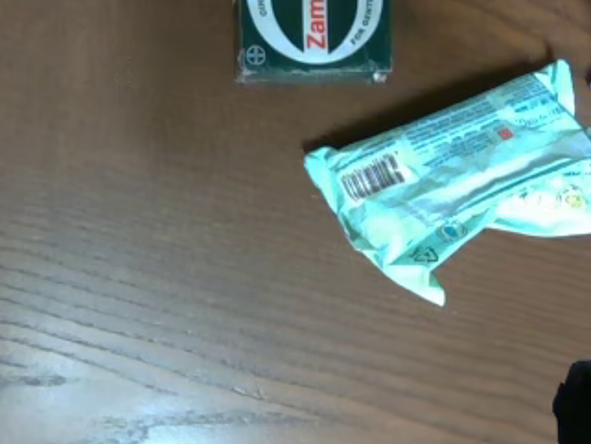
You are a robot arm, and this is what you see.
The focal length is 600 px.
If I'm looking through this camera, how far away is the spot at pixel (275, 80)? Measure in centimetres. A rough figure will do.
Along the camera's viewing axis, the spot at pixel (275, 80) is 24 cm out.

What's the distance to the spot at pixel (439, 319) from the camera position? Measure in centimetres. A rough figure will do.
In camera coordinates, the spot at pixel (439, 319) has a depth of 28 cm.

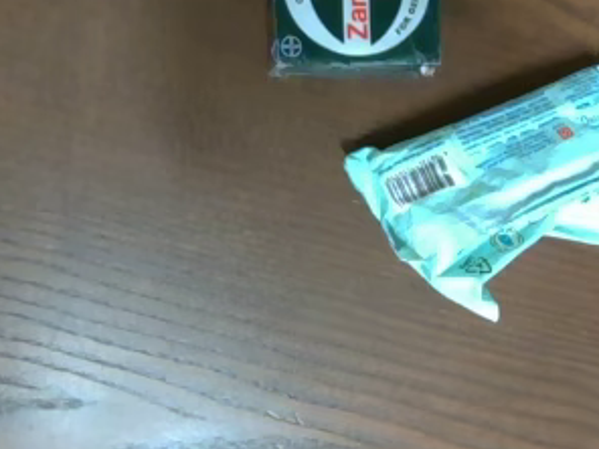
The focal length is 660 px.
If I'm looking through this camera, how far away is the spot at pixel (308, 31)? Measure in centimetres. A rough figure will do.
Along the camera's viewing axis, the spot at pixel (308, 31) is 23 cm out.

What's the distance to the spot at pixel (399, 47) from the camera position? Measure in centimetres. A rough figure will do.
In camera coordinates, the spot at pixel (399, 47) has a depth of 24 cm.

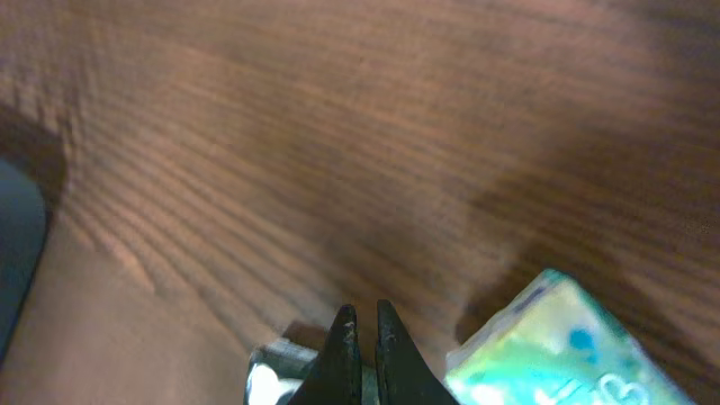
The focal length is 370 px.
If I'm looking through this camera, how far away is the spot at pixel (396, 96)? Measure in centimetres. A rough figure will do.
Along the camera's viewing axis, the spot at pixel (396, 96) is 17 cm out.

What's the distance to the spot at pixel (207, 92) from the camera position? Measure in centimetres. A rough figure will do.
In camera coordinates, the spot at pixel (207, 92) has a depth of 21 cm.

